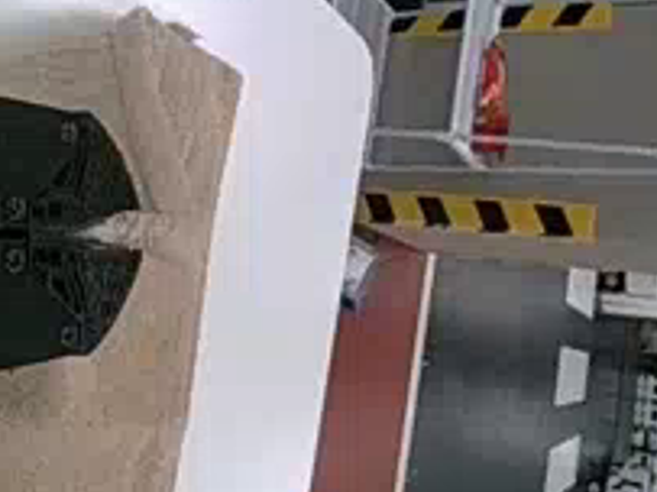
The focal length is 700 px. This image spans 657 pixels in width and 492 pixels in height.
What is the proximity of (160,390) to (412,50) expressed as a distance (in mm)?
2068

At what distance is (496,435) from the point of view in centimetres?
450.5

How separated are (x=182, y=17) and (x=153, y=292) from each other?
6.16 inches

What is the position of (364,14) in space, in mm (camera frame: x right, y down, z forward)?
(114, -726, 2181)

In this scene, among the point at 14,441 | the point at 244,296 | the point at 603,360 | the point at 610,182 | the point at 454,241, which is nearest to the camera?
the point at 14,441

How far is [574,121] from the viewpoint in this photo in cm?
201.7

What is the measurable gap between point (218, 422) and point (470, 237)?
6.269ft

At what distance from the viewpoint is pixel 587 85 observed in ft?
6.61

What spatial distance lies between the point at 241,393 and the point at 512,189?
1709mm

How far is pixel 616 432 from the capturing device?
1117.9 centimetres

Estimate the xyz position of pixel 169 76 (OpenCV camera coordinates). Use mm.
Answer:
(-85, -92, 382)

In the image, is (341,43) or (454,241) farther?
(454,241)

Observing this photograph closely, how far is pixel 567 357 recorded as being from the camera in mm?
6696

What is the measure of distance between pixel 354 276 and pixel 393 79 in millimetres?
679

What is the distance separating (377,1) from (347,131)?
1802 millimetres

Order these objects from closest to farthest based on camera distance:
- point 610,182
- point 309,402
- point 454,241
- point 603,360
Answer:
point 309,402, point 610,182, point 454,241, point 603,360

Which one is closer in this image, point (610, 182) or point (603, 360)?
point (610, 182)

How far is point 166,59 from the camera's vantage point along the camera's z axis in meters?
0.38

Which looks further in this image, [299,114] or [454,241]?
[454,241]

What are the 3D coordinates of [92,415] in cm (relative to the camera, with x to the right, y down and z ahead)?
(-11.6, 8.4, 35.6)

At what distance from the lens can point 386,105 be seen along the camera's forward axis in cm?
230.4

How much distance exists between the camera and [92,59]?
353 mm

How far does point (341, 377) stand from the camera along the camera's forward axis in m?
2.49
